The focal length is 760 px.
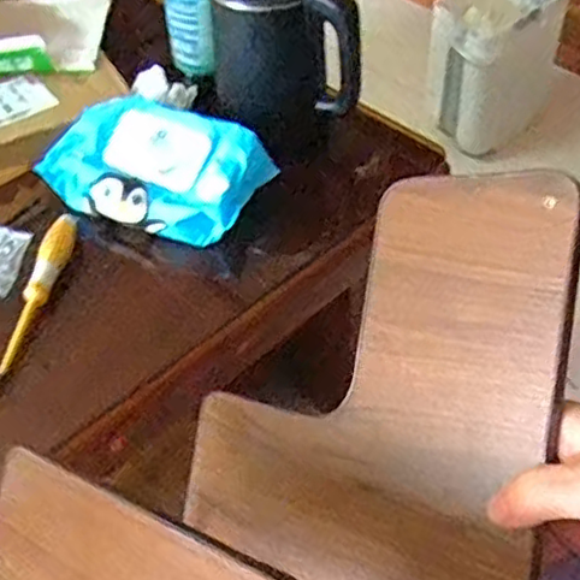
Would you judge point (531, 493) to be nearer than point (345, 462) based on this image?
Yes

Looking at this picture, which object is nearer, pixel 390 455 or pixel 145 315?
pixel 390 455

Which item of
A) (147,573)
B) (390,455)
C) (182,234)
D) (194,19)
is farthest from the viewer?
(194,19)

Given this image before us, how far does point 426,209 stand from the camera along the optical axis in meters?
0.422

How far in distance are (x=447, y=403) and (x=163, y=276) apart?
43.6 centimetres

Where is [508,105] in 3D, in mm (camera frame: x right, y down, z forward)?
(412, -348, 1422)

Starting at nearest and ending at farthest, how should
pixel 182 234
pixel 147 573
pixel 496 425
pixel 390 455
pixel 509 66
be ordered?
pixel 147 573, pixel 496 425, pixel 390 455, pixel 182 234, pixel 509 66

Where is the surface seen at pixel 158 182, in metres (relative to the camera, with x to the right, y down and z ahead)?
(-0.128, -0.105, 0.741)

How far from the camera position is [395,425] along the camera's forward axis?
416mm

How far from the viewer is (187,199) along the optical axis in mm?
729

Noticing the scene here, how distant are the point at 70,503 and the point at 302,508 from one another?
0.143 metres

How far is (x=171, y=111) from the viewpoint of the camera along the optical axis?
0.763 meters

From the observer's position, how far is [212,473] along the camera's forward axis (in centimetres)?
52.9

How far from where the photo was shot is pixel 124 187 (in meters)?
0.729

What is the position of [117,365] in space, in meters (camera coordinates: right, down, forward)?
(-0.173, 0.075, 0.759)

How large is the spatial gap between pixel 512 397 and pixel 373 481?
0.102 meters

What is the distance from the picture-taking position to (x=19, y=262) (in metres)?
0.718

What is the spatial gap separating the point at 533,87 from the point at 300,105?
756 mm

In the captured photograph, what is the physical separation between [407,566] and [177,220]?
1.364ft

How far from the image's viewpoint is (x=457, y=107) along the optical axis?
4.891 ft

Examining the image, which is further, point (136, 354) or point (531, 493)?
point (136, 354)

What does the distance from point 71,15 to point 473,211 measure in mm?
733

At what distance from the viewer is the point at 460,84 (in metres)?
1.428
